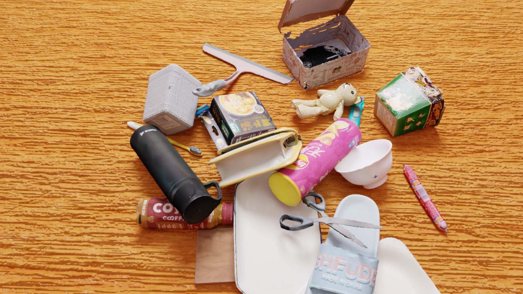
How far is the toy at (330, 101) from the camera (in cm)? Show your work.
Opposite edges: (296, 113), (360, 97)
Actual size parallel to the image plane: about 14.6 cm
Size in the image = sqrt((360 - 296)^2 + (113 - 97)^2) = 66 px
Focal length: about 370 px
Depth = focal length * actual size / size in the image = 370 * 14.6 / 66 = 81.8 cm
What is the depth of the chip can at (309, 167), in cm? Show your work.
Opposite edges: (276, 197), (352, 122)
Actual size parallel to the image plane: about 20.6 cm
Size in the image = sqrt((352 - 276)^2 + (197 - 122)^2) = 107 px
Depth = focal length * actual size / size in the image = 370 * 20.6 / 107 = 71.2 cm
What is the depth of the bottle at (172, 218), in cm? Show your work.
Opposite edges: (136, 212), (232, 215)
Actual size parallel to the image plane: about 17.9 cm
Size in the image = sqrt((232 - 136)^2 + (215 - 212)^2) = 96 px
Depth = focal length * actual size / size in the image = 370 * 17.9 / 96 = 69.0 cm
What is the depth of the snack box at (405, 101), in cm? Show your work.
Opposite edges: (384, 126), (435, 85)
Actual size parallel to the image plane: about 14.0 cm
Size in the image = sqrt((435 - 384)^2 + (126 - 85)^2) = 65 px
Depth = focal length * actual size / size in the image = 370 * 14.0 / 65 = 79.7 cm
